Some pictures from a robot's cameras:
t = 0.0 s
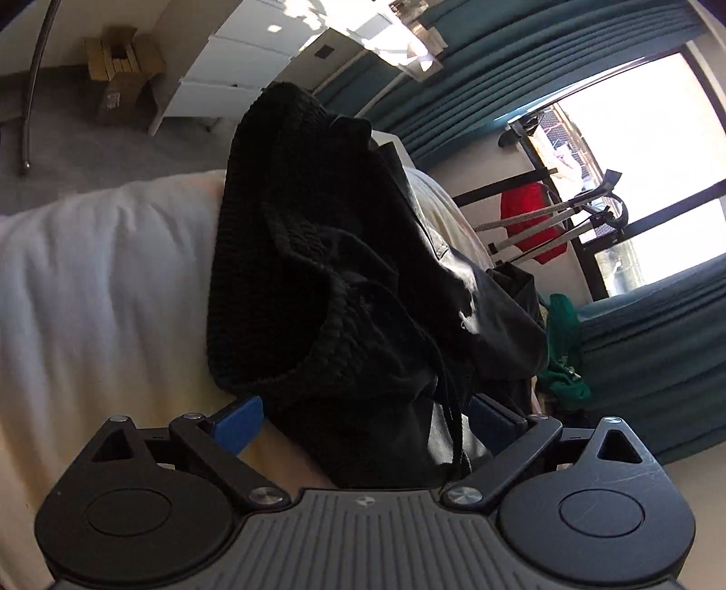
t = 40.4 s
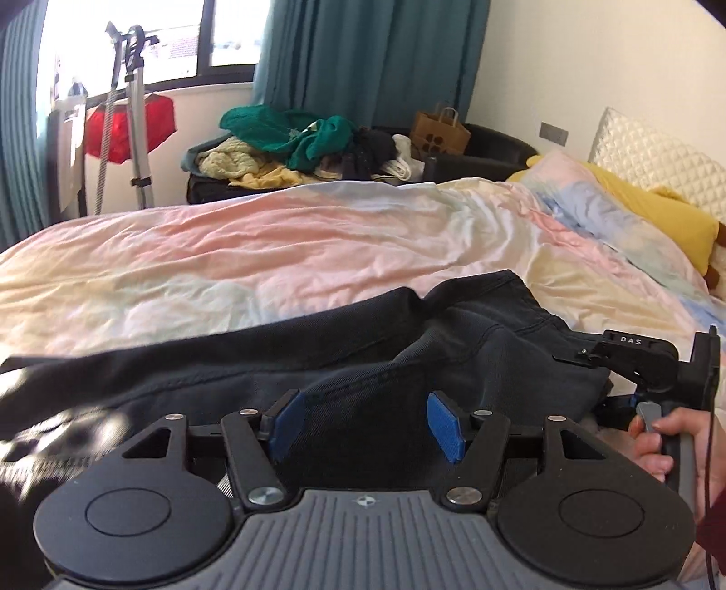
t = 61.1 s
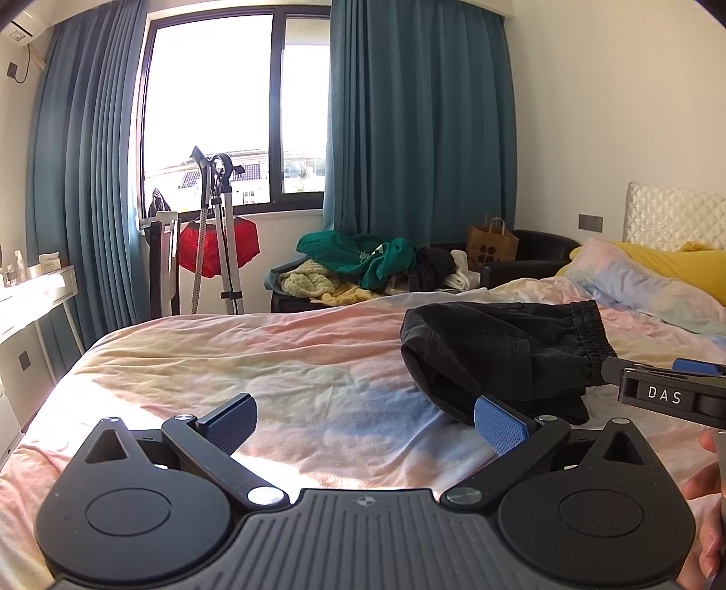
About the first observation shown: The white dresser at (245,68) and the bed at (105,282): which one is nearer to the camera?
the bed

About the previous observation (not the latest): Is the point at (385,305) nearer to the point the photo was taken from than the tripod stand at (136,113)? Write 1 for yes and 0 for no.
1

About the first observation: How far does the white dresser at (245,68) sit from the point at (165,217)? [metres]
0.960 m

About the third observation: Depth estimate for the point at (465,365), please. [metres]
0.421 m

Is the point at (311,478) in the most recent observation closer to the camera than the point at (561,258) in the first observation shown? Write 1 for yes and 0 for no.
1

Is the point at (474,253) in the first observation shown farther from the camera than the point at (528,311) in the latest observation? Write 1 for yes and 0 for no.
1

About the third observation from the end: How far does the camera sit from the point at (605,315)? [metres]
1.458 m

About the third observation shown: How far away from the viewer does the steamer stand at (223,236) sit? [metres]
1.294 m

